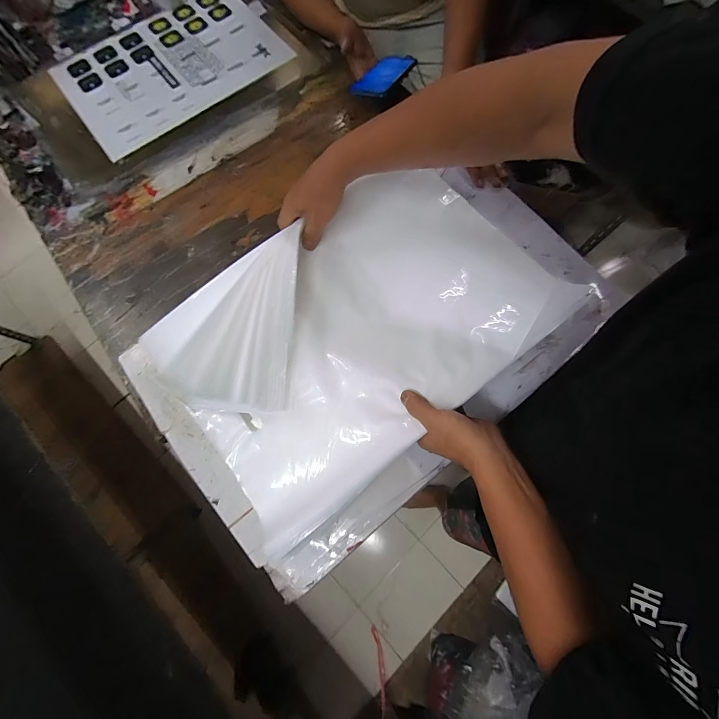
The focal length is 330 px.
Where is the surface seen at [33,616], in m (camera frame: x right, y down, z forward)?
(-0.750, 0.593, 0.782)

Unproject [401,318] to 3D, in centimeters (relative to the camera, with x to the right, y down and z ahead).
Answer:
(5.8, -5.5, 44.6)

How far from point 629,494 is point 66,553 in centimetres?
130.7

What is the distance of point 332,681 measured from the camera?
1.081 m

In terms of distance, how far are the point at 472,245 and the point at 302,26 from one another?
629mm

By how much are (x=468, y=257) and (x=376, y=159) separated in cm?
18.8

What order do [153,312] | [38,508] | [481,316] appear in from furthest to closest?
[38,508] > [153,312] > [481,316]

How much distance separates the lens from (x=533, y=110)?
0.257 metres

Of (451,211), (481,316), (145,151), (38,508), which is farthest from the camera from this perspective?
(38,508)

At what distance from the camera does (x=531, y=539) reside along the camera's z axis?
0.287 meters

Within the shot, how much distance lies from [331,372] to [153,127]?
632mm

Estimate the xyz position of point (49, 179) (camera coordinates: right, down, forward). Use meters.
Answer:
(-0.561, -0.327, 0.613)

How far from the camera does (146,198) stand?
1.997ft

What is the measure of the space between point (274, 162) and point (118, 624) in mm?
1158

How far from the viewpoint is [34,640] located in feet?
2.445

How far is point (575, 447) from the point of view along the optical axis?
18.57 inches

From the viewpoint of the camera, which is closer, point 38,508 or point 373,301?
point 373,301

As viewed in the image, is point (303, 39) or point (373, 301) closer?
point (373, 301)

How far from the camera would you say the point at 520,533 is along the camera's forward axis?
291mm

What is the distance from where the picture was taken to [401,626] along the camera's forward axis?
41.47 inches

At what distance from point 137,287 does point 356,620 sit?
114.3 centimetres

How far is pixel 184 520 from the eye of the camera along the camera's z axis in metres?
1.225
